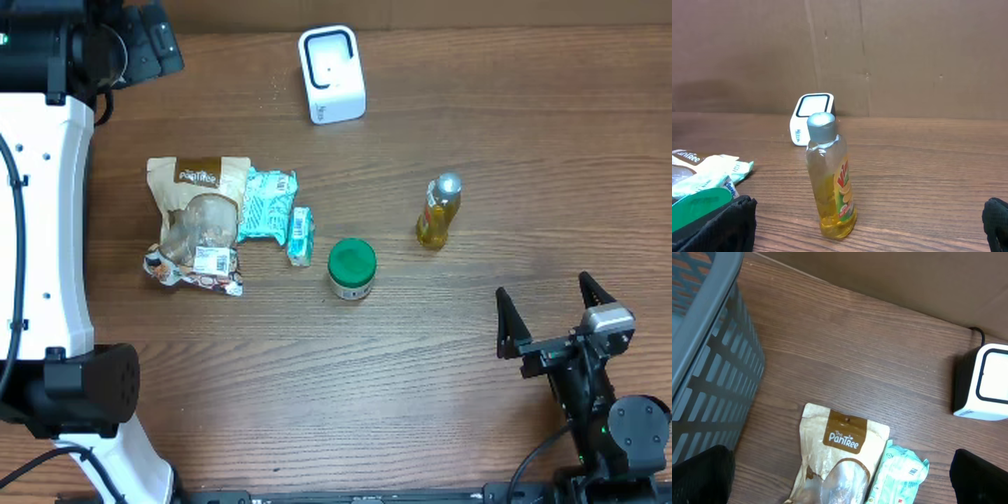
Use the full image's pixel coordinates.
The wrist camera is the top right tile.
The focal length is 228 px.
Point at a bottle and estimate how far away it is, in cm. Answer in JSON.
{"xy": [831, 178], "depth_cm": 25.5}
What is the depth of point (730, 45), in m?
0.666
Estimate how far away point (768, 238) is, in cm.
30.1
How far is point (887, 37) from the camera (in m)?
0.556
